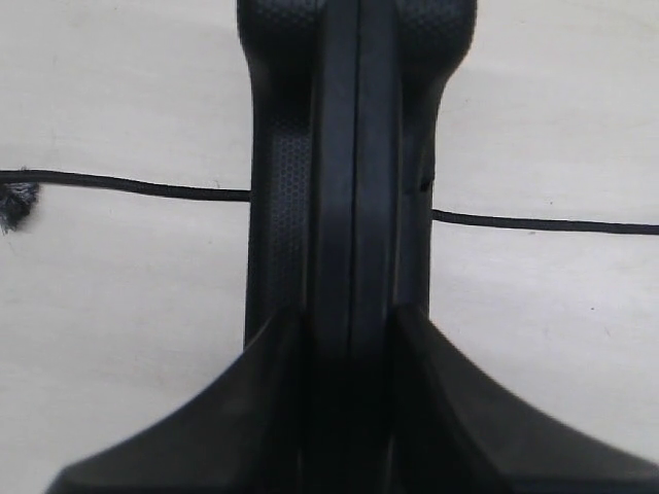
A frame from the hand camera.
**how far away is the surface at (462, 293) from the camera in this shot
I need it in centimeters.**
about 33.1 centimetres

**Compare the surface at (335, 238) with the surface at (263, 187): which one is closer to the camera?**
the surface at (335, 238)

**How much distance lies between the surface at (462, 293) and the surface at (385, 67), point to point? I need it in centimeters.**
about 24.0 centimetres

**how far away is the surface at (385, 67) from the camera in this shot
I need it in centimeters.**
about 11.7 centimetres

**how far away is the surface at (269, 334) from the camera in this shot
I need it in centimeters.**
about 10.0 centimetres

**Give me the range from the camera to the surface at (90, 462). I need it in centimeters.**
about 5.8 centimetres

